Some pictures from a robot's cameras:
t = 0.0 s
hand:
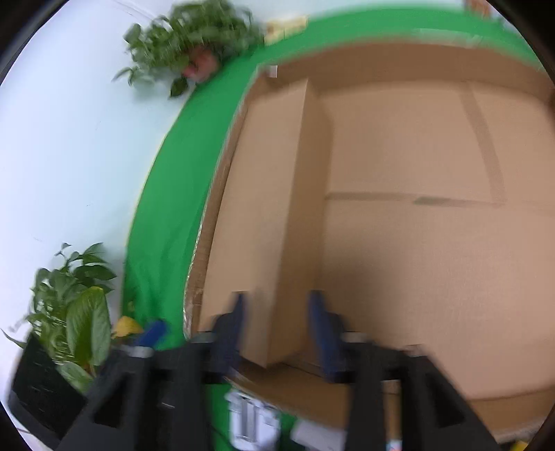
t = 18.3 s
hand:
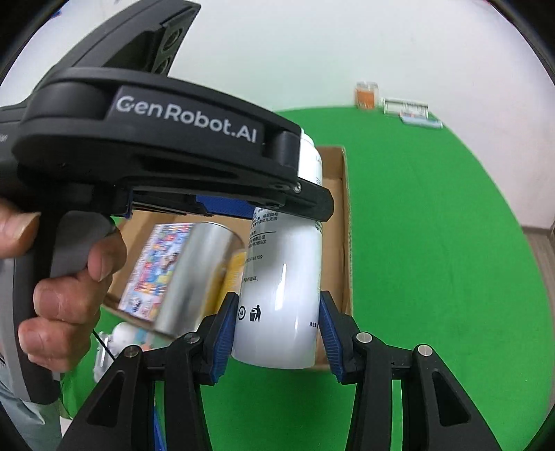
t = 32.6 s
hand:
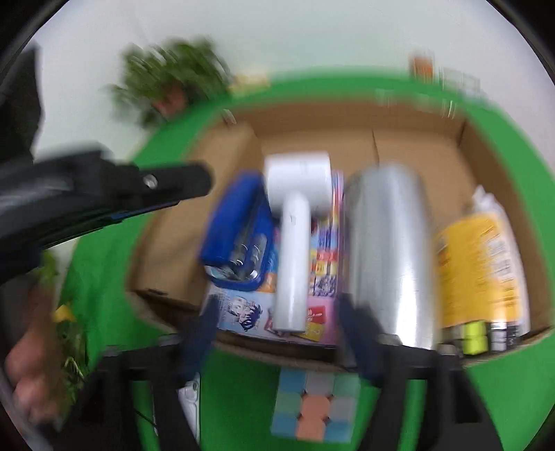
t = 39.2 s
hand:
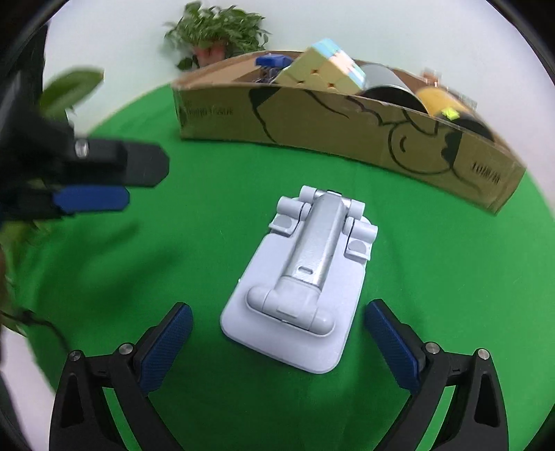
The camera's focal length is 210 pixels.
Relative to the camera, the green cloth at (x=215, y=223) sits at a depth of 166mm.
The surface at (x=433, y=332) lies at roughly 111mm from the camera.
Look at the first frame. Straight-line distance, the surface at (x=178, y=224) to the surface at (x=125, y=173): 398mm.
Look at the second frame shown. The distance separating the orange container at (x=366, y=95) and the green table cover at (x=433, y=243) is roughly 631mm.
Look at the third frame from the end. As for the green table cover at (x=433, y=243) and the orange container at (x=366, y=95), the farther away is the orange container.
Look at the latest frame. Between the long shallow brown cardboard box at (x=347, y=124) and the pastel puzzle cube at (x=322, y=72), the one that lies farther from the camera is the long shallow brown cardboard box.
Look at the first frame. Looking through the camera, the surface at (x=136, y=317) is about 444mm away.
